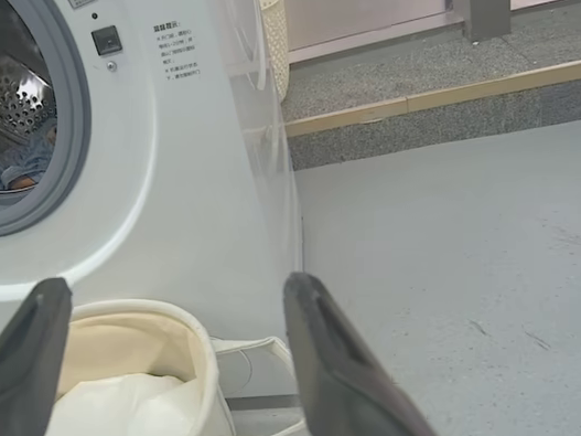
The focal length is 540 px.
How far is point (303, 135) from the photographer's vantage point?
3.918 feet

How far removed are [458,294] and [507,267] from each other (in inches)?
3.56

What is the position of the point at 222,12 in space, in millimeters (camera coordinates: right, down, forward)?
(-60, -180, 476)

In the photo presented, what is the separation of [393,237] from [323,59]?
25.13 inches

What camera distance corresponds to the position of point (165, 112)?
1.531 feet

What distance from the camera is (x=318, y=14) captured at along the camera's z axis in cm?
139.8

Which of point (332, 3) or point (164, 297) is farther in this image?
point (332, 3)

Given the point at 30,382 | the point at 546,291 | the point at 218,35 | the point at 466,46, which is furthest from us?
the point at 466,46

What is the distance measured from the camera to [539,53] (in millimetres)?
1194

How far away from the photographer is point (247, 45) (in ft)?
1.96

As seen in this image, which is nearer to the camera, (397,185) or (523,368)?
(523,368)

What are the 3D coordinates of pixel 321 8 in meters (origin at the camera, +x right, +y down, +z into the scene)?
(0.071, -0.518, 1.389)

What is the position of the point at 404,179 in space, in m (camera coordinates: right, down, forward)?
(0.212, -0.074, 1.127)

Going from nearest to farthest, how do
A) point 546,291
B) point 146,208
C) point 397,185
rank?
1. point 146,208
2. point 546,291
3. point 397,185

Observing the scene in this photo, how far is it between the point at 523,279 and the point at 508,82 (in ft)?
1.54

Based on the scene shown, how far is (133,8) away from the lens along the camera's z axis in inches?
16.50

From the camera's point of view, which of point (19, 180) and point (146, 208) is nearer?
point (146, 208)

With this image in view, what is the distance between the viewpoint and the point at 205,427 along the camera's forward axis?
42.4 centimetres

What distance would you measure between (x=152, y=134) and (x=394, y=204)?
0.66 m

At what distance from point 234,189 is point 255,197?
21 mm

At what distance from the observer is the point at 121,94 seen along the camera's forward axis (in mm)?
474

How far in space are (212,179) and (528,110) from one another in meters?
0.87

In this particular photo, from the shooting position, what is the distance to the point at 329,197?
112.4 centimetres
